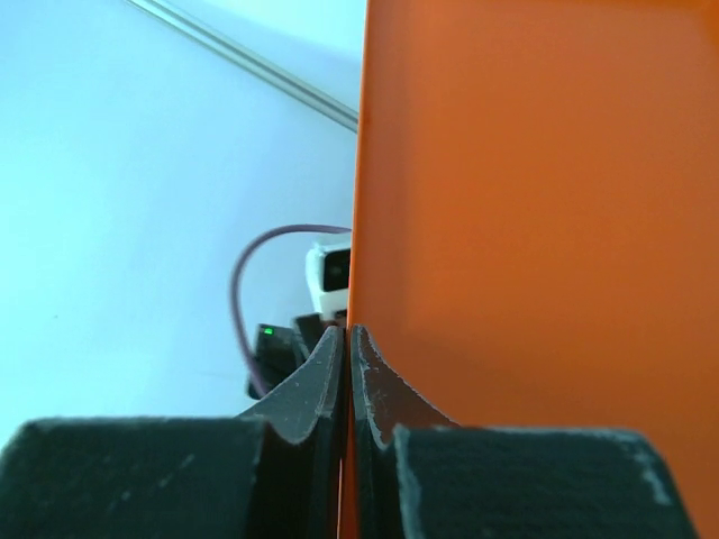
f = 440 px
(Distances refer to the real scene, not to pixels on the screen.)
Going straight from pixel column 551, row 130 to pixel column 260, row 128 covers 744 millimeters.
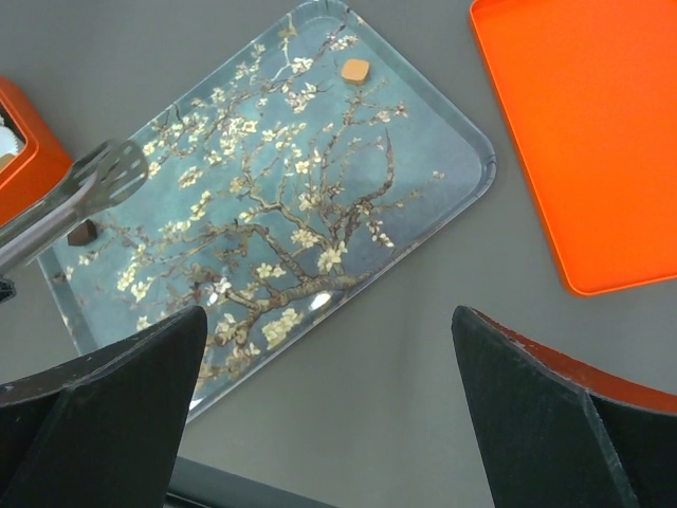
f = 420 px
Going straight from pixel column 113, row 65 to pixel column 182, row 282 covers 324 millimeters.
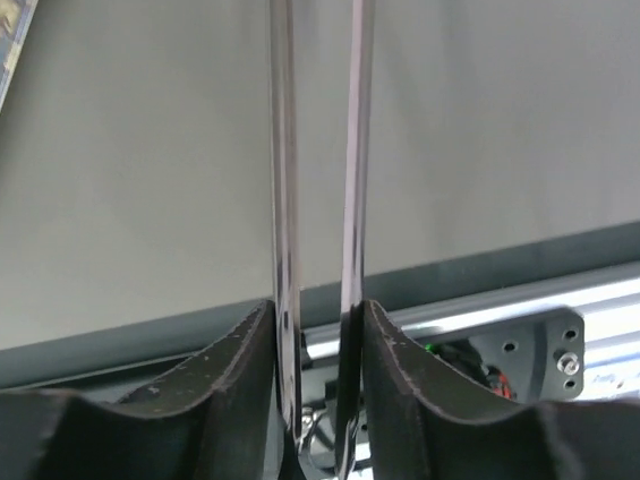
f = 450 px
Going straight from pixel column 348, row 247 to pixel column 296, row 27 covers 117 millimeters.
